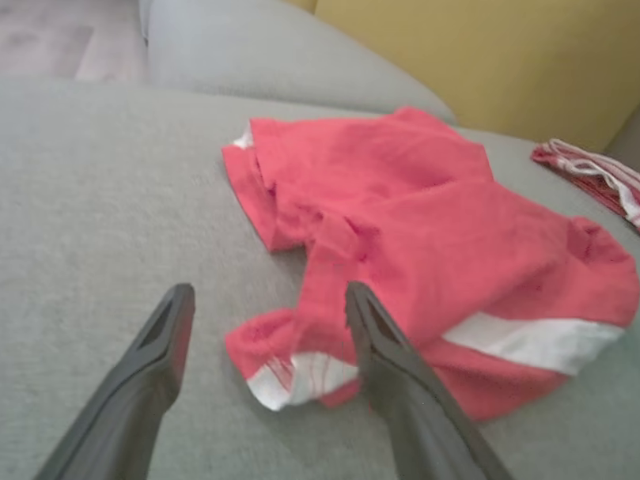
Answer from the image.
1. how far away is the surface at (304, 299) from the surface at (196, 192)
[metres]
0.129 metres
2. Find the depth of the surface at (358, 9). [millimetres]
1267 millimetres
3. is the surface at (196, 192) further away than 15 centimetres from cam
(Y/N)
Y
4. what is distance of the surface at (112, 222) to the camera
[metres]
0.201 metres
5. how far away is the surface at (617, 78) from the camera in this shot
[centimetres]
76.8 centimetres
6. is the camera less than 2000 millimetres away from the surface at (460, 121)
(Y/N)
Y
